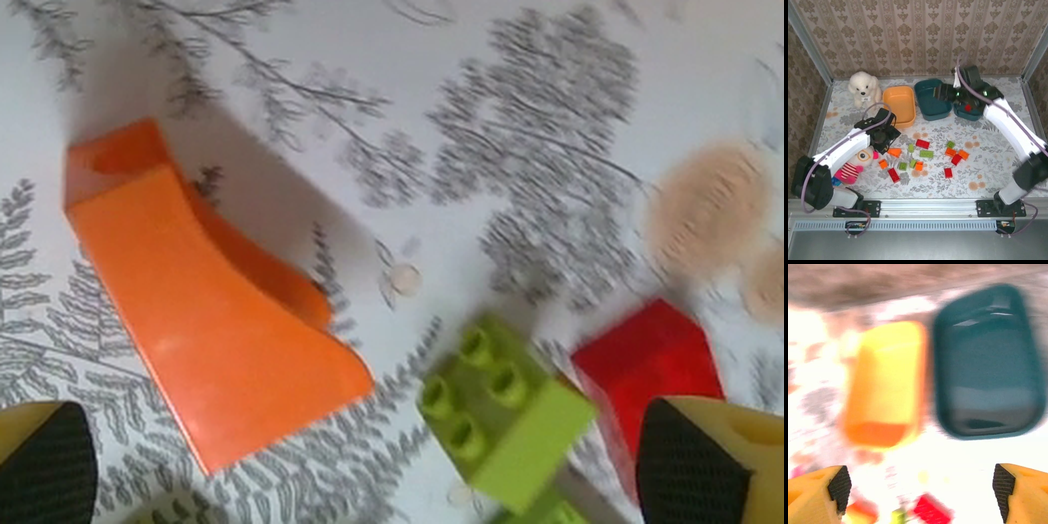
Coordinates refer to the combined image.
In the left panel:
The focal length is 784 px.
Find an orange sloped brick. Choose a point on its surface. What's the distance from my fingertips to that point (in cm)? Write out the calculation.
Where the fingertips would meet: at (364, 433), depth ≈ 9.4 cm
Orange sloped brick: at (215, 319), depth ≈ 14.3 cm
Forward = object depth - fingertip depth = 14.3 - 9.4 = 4.9 cm
Right of the fingertips ≈ -2.6 cm
Down from the fingertips ≈ -0.3 cm
Straight-line distance = √(forward² + right² + down²) = √(4.9² + (-2.6)² + (-0.3)²) = 5.6 cm
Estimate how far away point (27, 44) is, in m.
0.148
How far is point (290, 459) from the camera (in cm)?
19.7
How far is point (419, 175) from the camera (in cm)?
18.4
